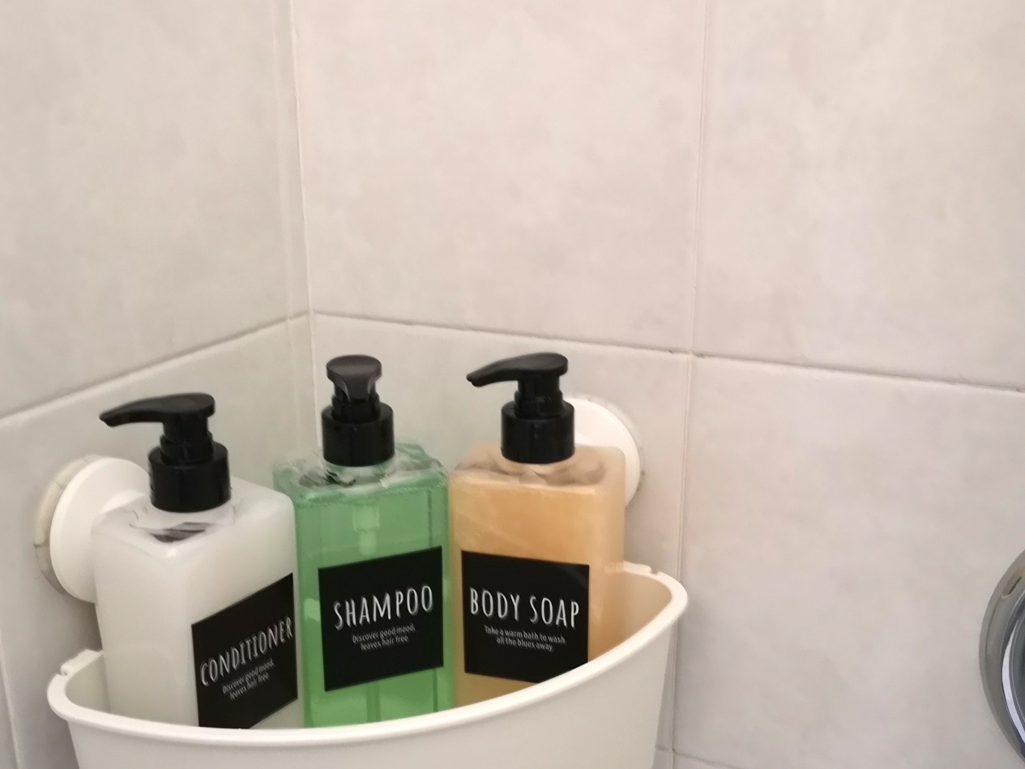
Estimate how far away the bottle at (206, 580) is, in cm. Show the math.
Edge pixels: (190, 393), (196, 725)
Real span ≈ 13.7 cm
Span in pixels = √((196 - 190)² + (725 - 393)²) = 332 px
Focal length ≈ 1260 px
Depth = focal length · real span / span in pixels = 1260 · 13.7 / 332 = 52.0 cm
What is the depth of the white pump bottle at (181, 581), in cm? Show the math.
Edge pixels: (192, 393), (196, 726)
Real span ≈ 13.7 cm
Span in pixels = √((196 - 192)² + (726 - 393)²) = 333 px
Depth = focal length · real span / span in pixels = 1260 · 13.7 / 333 = 51.8 cm
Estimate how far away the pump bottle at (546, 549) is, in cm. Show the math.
Edge pixels: (533, 353), (530, 685)
Real span ≈ 14.8 cm
Span in pixels = √((533 - 530)² + (685 - 353)²) = 332 px
Depth = focal length · real span / span in pixels = 1260 · 14.8 / 332 = 56.2 cm
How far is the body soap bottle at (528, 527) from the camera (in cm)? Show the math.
Edge pixels: (537, 352), (537, 682)
Real span ≈ 14.7 cm
Span in pixels = 682 - 352 = 330 px
Depth = focal length · real span / span in pixels = 1260 · 14.7 / 330 = 56.1 cm
